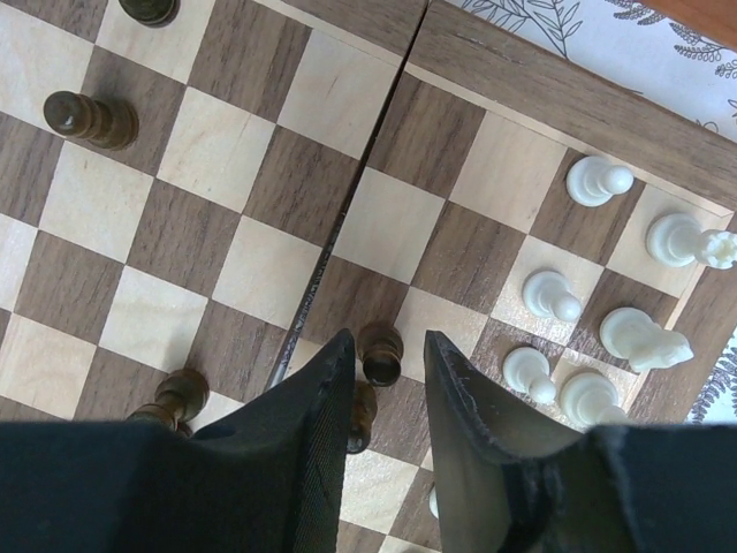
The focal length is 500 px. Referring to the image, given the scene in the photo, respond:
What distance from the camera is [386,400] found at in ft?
0.573

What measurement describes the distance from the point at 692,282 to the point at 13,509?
0.191 metres

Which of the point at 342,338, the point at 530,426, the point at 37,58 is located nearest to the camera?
the point at 530,426

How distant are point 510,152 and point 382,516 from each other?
138 mm

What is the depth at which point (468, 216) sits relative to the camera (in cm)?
16.2

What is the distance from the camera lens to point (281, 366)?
0.172m

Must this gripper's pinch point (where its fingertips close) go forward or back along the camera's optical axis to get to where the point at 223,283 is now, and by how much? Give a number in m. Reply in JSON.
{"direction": "forward", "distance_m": 0.019}

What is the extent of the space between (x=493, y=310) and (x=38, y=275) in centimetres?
15.2

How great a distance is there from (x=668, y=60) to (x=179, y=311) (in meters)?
0.196

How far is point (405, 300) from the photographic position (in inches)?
6.60

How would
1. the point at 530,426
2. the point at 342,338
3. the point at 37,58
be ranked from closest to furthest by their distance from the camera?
the point at 530,426, the point at 342,338, the point at 37,58

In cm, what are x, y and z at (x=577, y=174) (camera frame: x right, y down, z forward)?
(6.6, -3.2, 15.5)

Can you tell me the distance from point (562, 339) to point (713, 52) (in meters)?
0.120

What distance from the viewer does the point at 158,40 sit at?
0.154 metres

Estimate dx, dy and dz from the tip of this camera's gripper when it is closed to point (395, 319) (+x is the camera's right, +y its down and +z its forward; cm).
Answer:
(0.3, -0.5, 2.0)

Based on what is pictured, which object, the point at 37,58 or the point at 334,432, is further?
the point at 37,58

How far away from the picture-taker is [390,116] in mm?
157

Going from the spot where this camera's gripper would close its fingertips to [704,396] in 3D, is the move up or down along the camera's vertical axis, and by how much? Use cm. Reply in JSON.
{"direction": "down", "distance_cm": 3.1}

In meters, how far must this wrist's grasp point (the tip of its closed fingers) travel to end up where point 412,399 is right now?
0.036

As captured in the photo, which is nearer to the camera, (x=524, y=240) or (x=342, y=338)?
(x=342, y=338)

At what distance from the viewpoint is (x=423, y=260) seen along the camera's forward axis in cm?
16.5

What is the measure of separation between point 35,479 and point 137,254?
0.147 meters

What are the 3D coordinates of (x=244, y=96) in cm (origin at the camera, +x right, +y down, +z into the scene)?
(-3.8, -5.6, 15.7)

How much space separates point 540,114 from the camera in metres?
0.156

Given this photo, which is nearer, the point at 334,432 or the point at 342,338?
the point at 334,432

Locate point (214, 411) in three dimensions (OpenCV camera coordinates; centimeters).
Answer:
(-5.4, 4.7, 17.6)

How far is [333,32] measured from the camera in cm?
15.3
